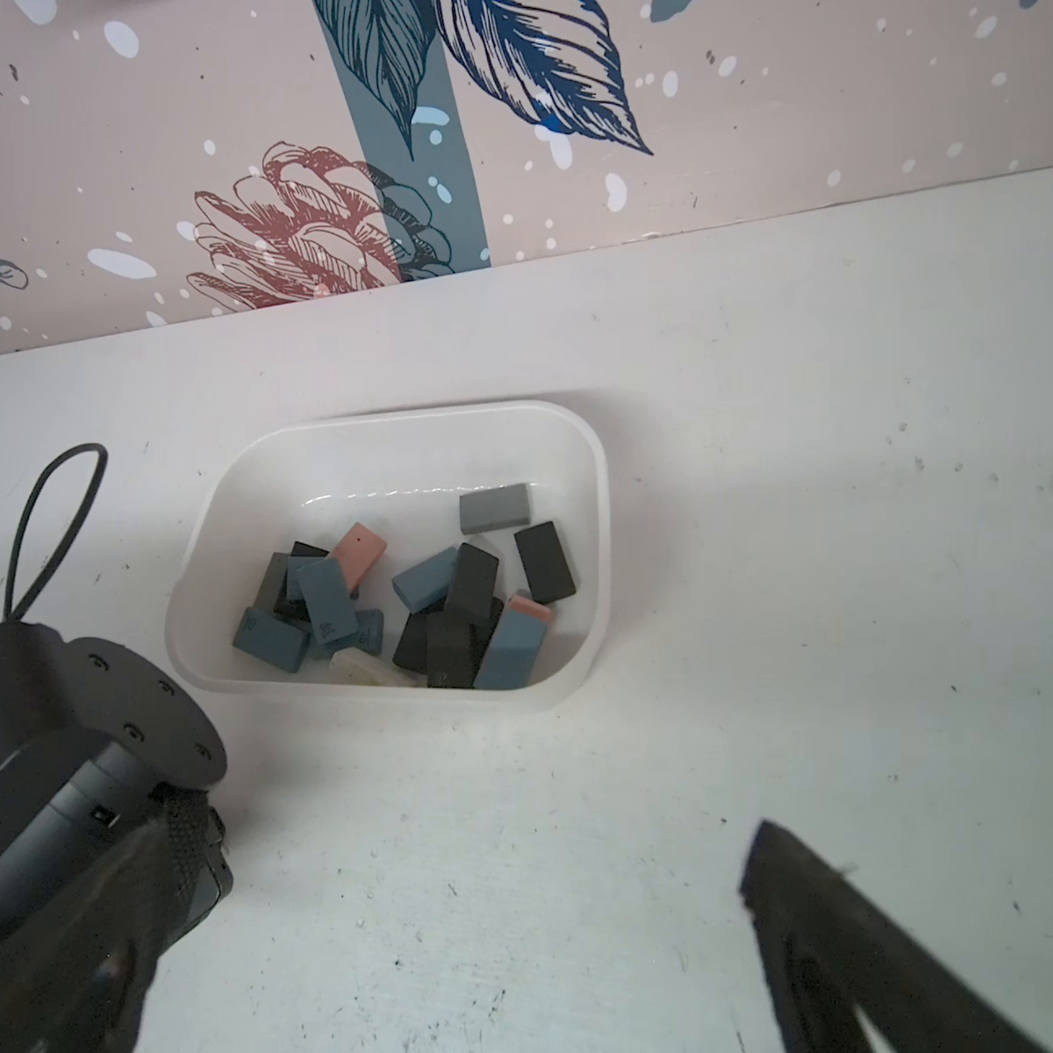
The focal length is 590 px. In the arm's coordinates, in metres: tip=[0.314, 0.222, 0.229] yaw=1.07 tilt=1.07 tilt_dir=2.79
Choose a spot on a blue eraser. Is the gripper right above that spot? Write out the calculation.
Blue eraser: at (267, 638)
Going straight down, the gripper lands at: (573, 915)
Offset right in the image ≈ -0.173 m
Offset up in the image ≈ 0.135 m
Image right, in the arm's axes = (cos(yaw), sin(yaw)) = (cos(1.07), sin(1.07)) = (0.480, 0.877)
Image up, in the arm's axes = (-sin(yaw), cos(yaw)) = (-0.877, 0.480)
Move = offset right · image right + offset up · image up = -0.173 · (0.480, 0.877) + 0.135 · (-0.877, 0.480) = (-0.201, -0.087) m
Goal = tip + move = (0.314, 0.222) + (-0.201, -0.087) = (0.113, 0.135) m
Distance to move = √((-0.201)² + (-0.087)²) = 0.219 m
Lined up (within 0.02 m)? 0.219 ≥ 0.02, so no
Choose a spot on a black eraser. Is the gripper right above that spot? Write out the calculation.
Black eraser: at (535, 542)
Going straight down, the gripper lands at: (573, 915)
Offset right in the image ≈ -0.003 m
Offset up in the image ≈ 0.181 m
Image right, in the arm's axes = (cos(yaw), sin(yaw)) = (cos(1.07), sin(1.07)) = (0.480, 0.877)
Image up, in the arm's axes = (-sin(yaw), cos(yaw)) = (-0.877, 0.480)
Move = offset right · image right + offset up · image up = -0.003 · (0.480, 0.877) + 0.181 · (-0.877, 0.480) = (-0.160, 0.084) m
Goal = tip + move = (0.314, 0.222) + (-0.160, 0.084) = (0.154, 0.306) m
Distance to move = √((-0.160)² + 0.084²) = 0.181 m
Lined up (within 0.02 m)? 0.181 ≥ 0.02, so no
